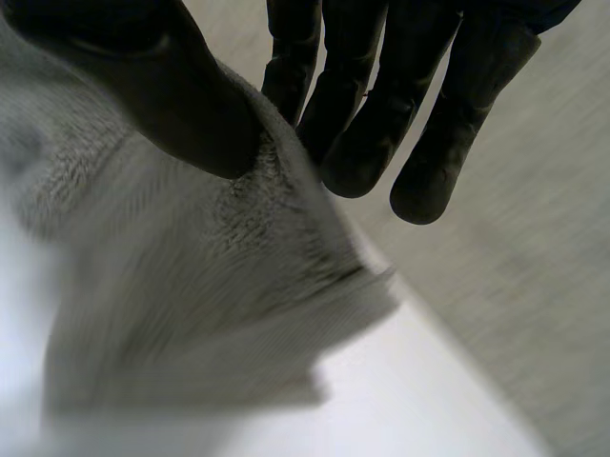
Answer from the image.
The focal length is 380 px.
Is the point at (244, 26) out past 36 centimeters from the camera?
Yes
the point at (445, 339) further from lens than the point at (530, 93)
Yes
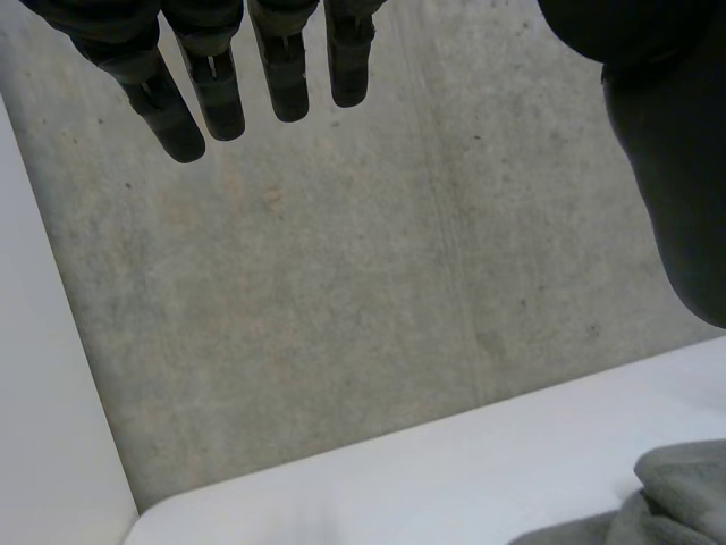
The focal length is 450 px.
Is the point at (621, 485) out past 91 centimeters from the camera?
No
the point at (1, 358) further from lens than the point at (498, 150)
No
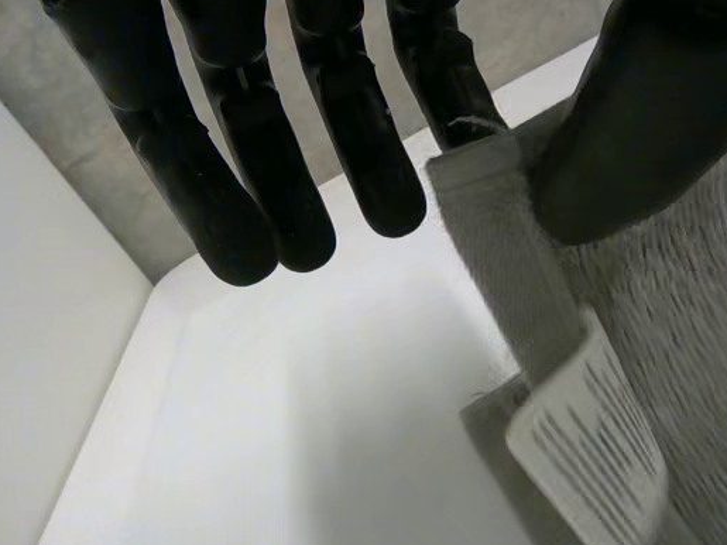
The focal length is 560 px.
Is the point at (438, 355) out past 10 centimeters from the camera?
Yes
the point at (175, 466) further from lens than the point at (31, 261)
No
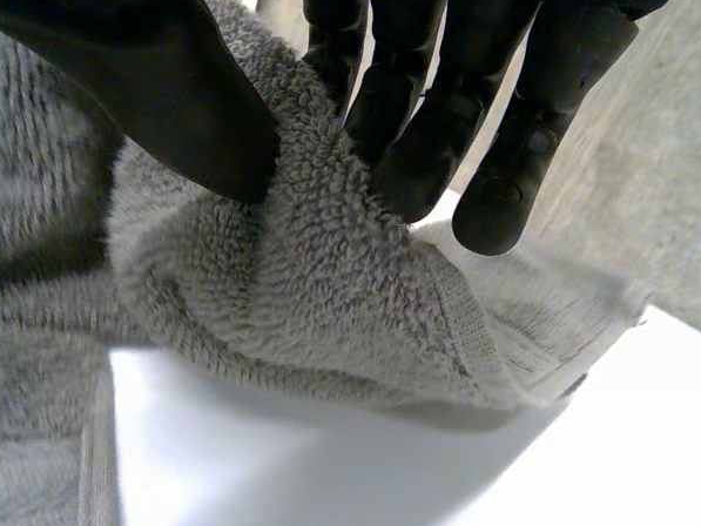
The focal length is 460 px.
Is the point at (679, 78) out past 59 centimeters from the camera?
No
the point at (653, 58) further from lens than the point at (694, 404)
Yes
